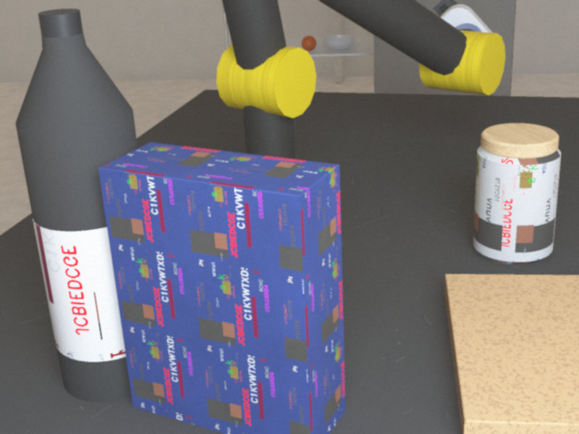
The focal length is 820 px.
Looking through the camera, the bottle at (69,202) is about 61 cm away.
When the box at (229,287) and the jar at (516,192) are compared by distance to the camera, the closer is the box.
Between point (465,27) and point (19,406), the one lying at greater depth is point (465,27).
The estimated depth of point (56,217) from the camera is 62 cm.
From the bottle at (69,202) to point (19,406) it is 19 cm.
Between point (562,82) and point (462,44), the nearer to the camera turns out to be point (462,44).
